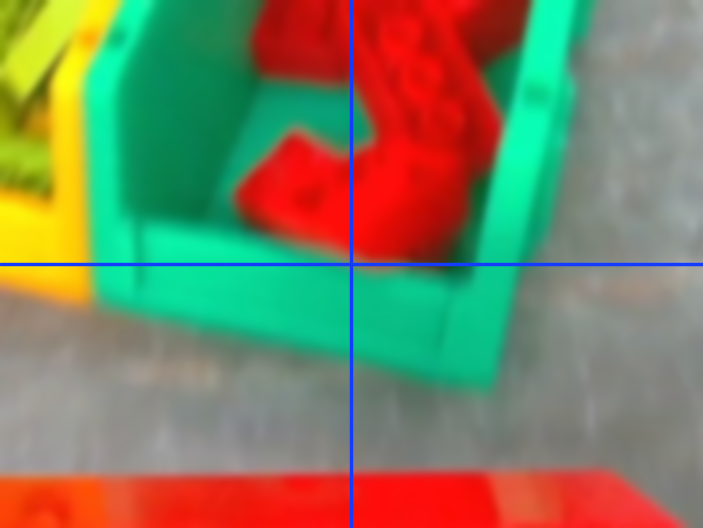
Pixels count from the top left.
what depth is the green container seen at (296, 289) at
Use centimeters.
24.5 cm
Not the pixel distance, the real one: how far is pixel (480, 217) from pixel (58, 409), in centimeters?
14.7 cm
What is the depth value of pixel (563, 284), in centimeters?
28.2 cm
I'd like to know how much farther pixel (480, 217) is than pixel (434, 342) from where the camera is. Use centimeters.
3.6 cm
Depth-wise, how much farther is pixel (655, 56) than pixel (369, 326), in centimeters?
7.8 cm
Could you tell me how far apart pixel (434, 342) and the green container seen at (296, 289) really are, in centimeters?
4.0 cm
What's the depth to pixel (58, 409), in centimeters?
28.6 cm
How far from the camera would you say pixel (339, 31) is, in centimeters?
30.2 cm
